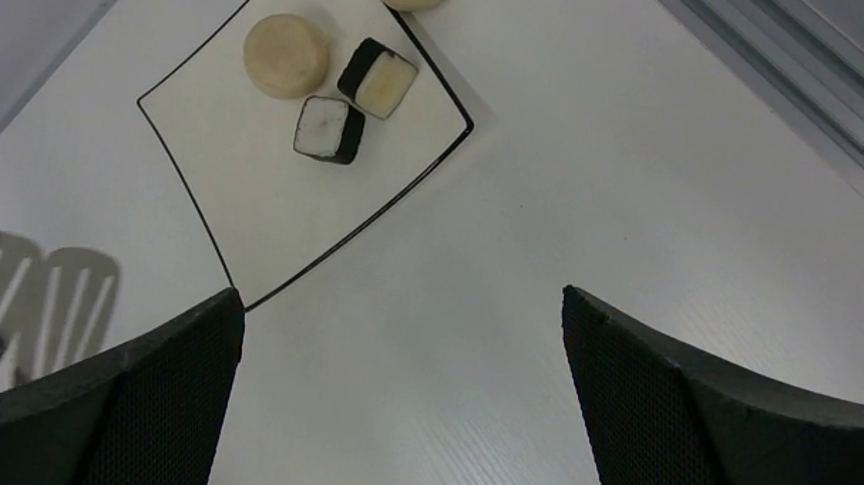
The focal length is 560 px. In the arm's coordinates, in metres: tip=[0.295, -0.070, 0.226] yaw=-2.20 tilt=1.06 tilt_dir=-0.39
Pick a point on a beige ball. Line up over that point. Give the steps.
Beige ball: at (286, 50)
Where the gripper would land: (537, 304)
Offset right in the picture ≈ -0.158 m
Offset up in the picture ≈ 0.177 m
Picture right, in the arm's axes = (cos(yaw), sin(yaw)) = (cos(-2.20), sin(-2.20)) = (-0.589, -0.808)
Picture up, in the arm's axes = (-sin(yaw), cos(yaw)) = (0.808, -0.589)
Move = offset right * picture right + offset up * picture up = -0.158 * (-0.589, -0.808) + 0.177 * (0.808, -0.589) = (0.236, 0.023) m
Target = tip + move = (0.295, -0.070) + (0.236, 0.023) = (0.531, -0.047) m
Distance to move = sqrt(0.236^2 + 0.023^2) = 0.237 m
Lined up already (within 0.02 m)? 0.237 >= 0.02, so no
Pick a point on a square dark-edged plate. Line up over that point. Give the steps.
Square dark-edged plate: at (276, 208)
Where the gripper would land: (537, 304)
Offset right in the picture ≈ -0.190 m
Offset up in the picture ≈ 0.073 m
Picture right, in the arm's axes = (cos(yaw), sin(yaw)) = (cos(-2.20), sin(-2.20)) = (-0.589, -0.808)
Picture up, in the arm's axes = (-sin(yaw), cos(yaw)) = (0.808, -0.589)
Move = offset right * picture right + offset up * picture up = -0.190 * (-0.589, -0.808) + 0.073 * (0.808, -0.589) = (0.171, 0.111) m
Target = tip + move = (0.295, -0.070) + (0.171, 0.111) = (0.466, 0.041) m
Distance to move = sqrt(0.171^2 + 0.111^2) = 0.204 m
Lined up already (within 0.02 m)? 0.204 >= 0.02, so no
